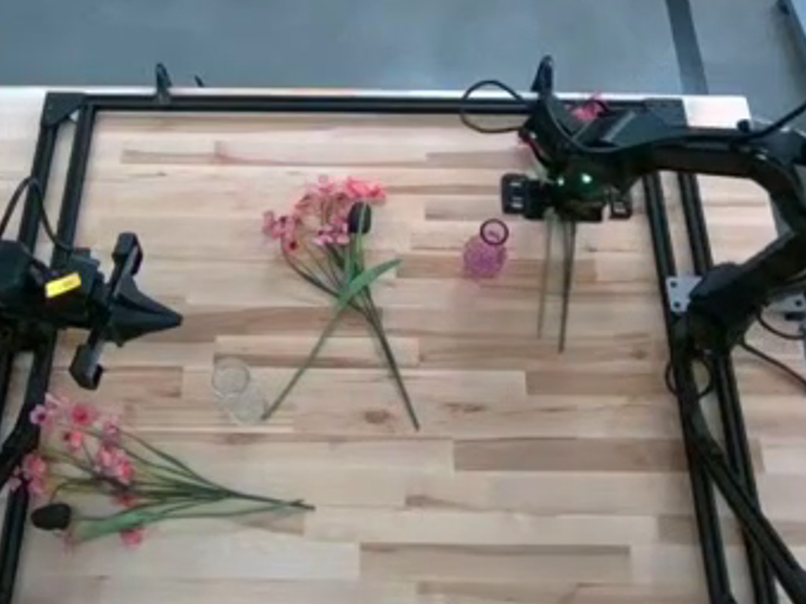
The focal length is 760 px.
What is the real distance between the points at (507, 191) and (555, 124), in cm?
12.3
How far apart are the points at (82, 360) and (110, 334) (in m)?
0.043
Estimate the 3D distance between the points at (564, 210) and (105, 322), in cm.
59.6
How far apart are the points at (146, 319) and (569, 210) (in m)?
0.559
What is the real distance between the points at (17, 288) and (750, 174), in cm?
75.1
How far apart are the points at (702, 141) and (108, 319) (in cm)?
66.2
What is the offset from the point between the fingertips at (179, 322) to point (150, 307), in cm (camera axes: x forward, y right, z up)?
-0.5, -3.2, 1.7
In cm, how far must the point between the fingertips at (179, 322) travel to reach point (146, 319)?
3.7
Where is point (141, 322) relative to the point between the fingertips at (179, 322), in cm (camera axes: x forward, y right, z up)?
-1.6, -4.0, 0.2
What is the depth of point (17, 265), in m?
0.789
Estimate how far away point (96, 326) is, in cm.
84.2
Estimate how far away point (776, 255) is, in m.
0.784
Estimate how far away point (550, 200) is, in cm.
102.3
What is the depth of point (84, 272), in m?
0.812
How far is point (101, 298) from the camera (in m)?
0.883
